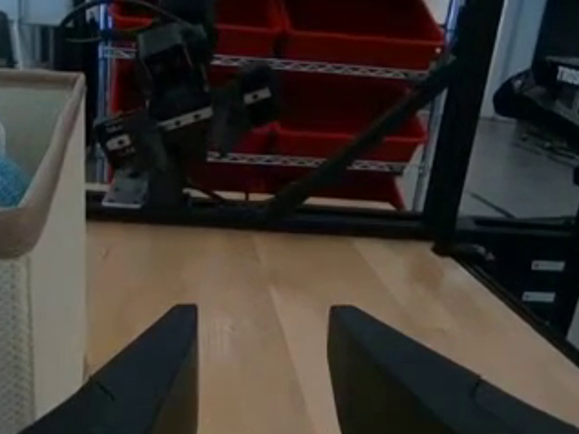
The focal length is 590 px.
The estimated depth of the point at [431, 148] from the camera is 31.4 inches.
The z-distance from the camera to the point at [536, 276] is 32.9 inches.
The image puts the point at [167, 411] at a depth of 2.7 inches.
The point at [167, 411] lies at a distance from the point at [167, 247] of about 23.4 inches.
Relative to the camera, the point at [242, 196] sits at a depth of 33.1 inches.
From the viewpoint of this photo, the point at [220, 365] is 17.0 inches away.
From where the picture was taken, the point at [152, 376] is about 2.9 inches away.
